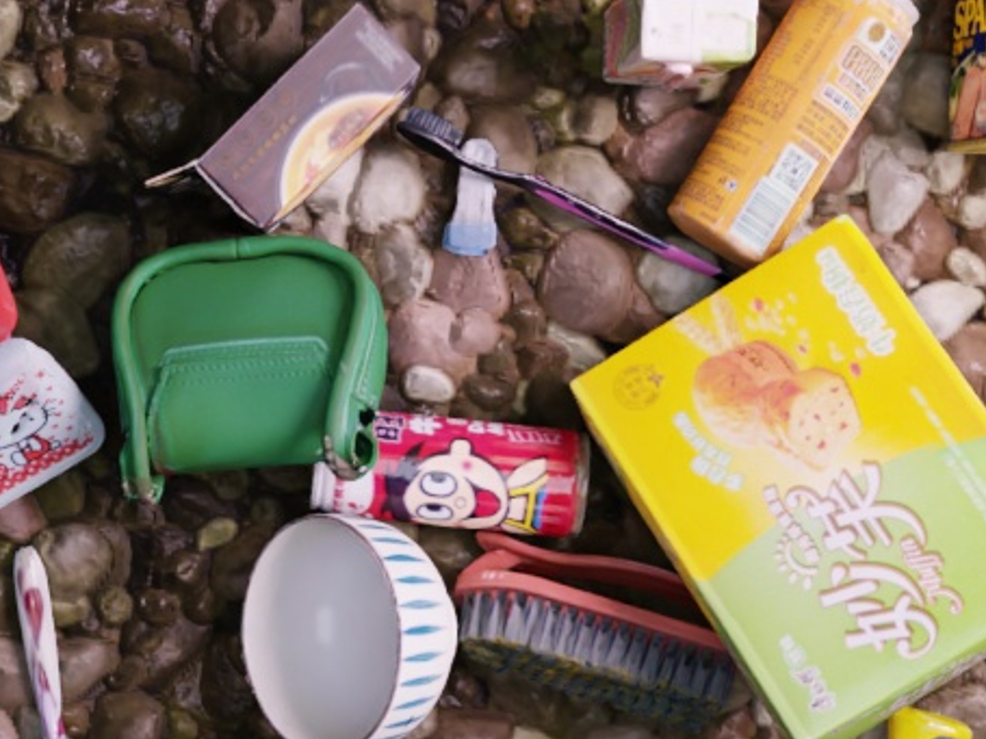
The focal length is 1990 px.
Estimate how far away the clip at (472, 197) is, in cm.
98.2
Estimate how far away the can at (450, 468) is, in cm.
97.5
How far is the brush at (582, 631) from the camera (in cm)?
98.7
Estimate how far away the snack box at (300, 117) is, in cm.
92.8
